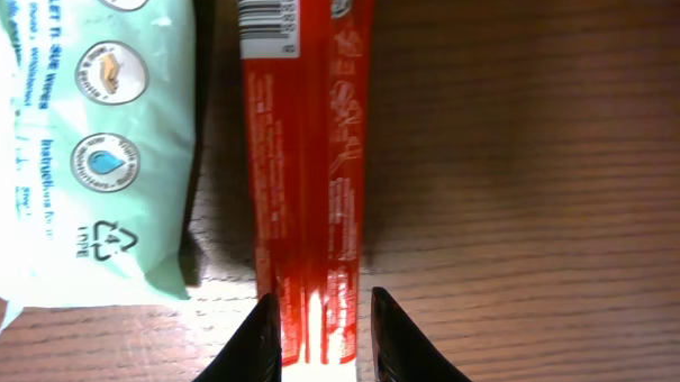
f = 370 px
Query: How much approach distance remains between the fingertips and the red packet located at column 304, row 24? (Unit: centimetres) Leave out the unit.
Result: 1.0
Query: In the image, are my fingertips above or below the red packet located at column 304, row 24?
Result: below
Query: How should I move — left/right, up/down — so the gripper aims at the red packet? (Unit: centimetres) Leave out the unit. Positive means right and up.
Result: (-0.3, 7.1)
